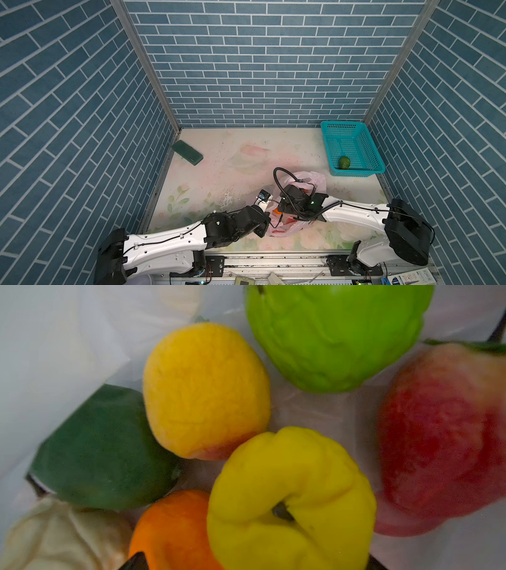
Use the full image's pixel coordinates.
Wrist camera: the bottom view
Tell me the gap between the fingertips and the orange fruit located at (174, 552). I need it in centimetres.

roughly 3.3 centimetres

